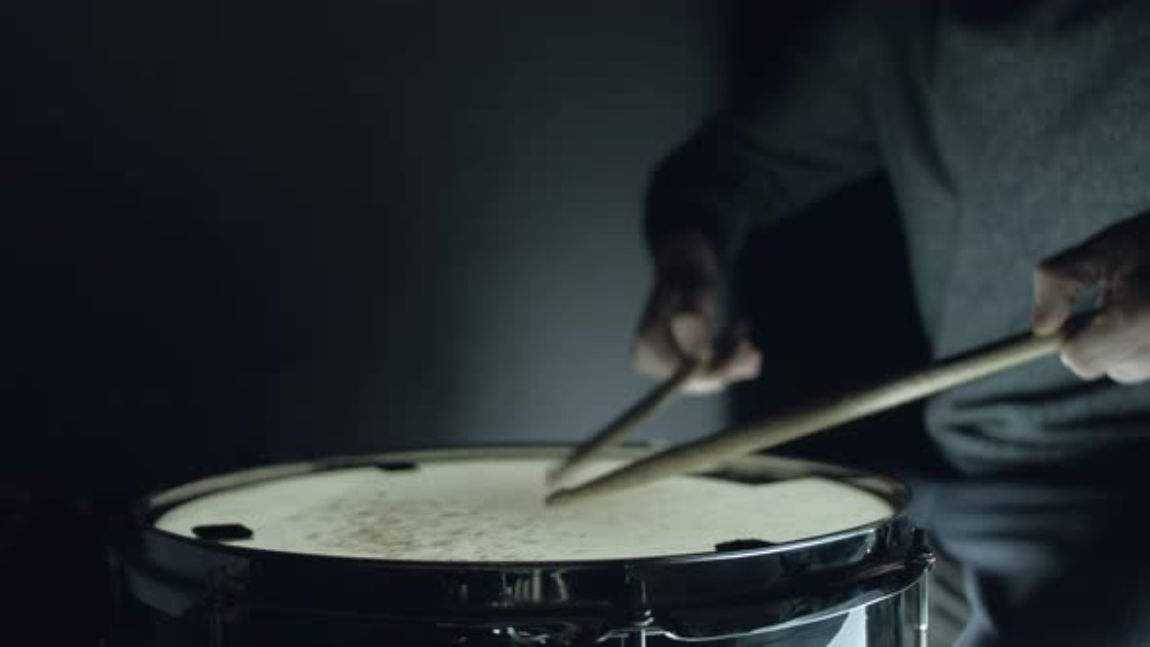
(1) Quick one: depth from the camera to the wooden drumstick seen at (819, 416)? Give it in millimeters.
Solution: roughly 936mm
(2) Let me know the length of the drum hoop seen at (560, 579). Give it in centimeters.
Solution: roughly 34.3cm
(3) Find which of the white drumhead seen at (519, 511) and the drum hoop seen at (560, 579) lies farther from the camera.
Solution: the white drumhead
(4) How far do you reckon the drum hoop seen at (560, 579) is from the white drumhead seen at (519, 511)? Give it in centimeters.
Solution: roughly 18.1cm
